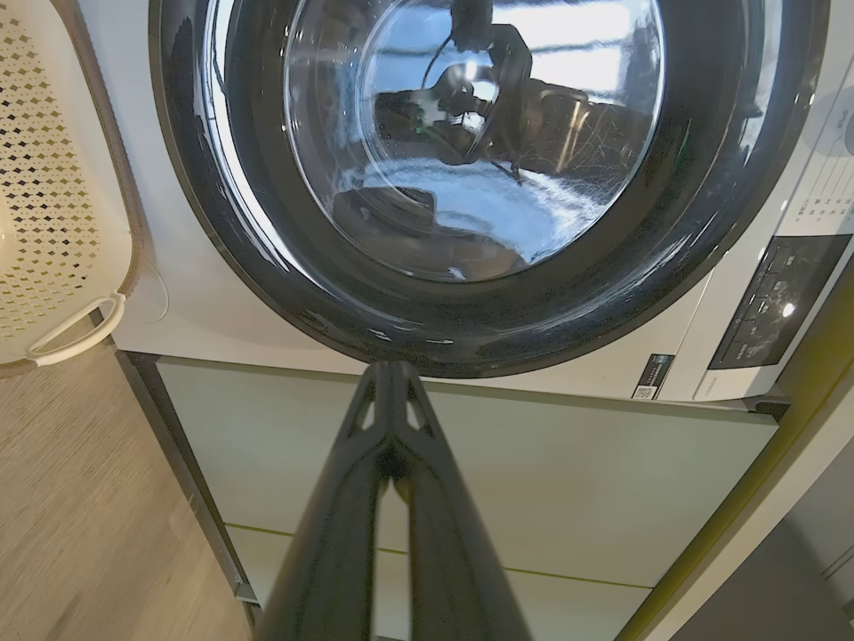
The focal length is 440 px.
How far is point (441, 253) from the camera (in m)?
0.420
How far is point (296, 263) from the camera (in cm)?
40.9
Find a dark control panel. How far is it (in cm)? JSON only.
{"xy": [780, 298], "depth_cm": 39.3}
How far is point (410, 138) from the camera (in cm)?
38.2
